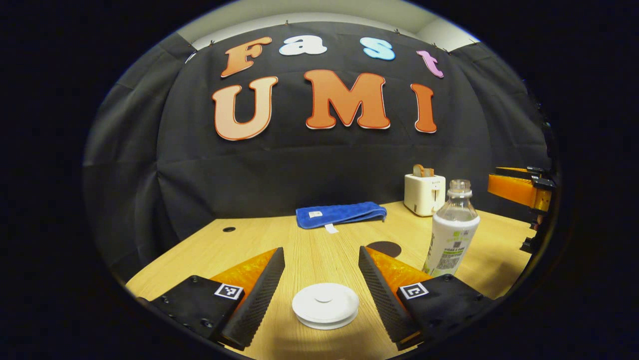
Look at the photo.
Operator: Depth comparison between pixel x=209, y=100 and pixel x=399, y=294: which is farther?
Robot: Pixel x=209, y=100
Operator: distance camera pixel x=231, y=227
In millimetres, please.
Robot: ~560 mm
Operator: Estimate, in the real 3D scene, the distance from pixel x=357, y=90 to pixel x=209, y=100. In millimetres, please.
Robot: ~665 mm
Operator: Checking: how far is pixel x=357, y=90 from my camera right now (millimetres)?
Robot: ~563 mm
